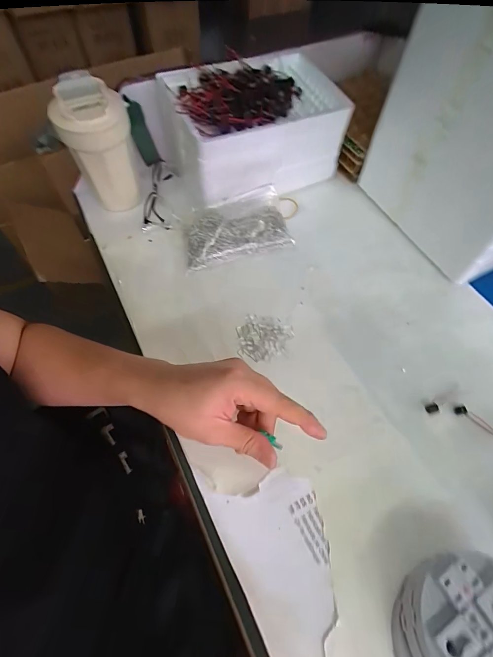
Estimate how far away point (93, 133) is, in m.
0.409
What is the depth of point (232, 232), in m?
0.460
